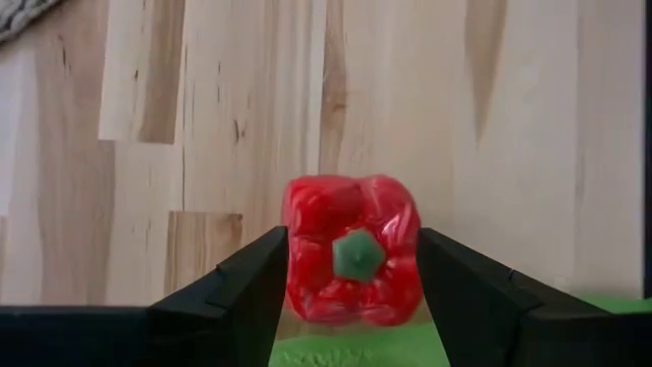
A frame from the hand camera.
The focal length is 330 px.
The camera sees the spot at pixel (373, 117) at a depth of 223 millimeters.
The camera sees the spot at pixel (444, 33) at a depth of 233 millimeters.
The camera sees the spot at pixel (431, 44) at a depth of 231 millimeters.
